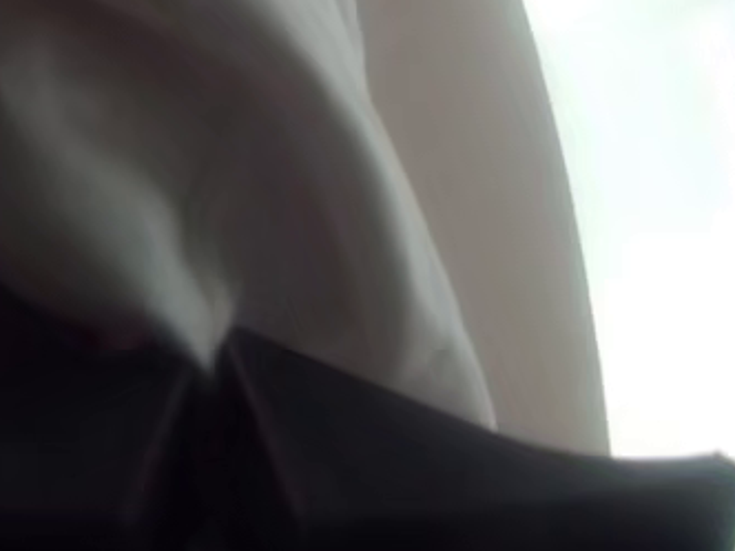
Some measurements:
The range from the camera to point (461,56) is 14.7 inches.
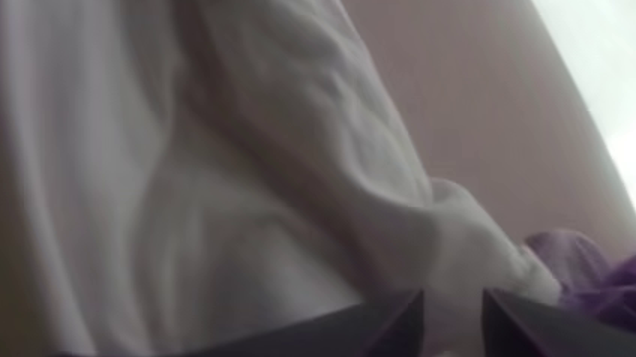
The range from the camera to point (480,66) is 13.8 inches.
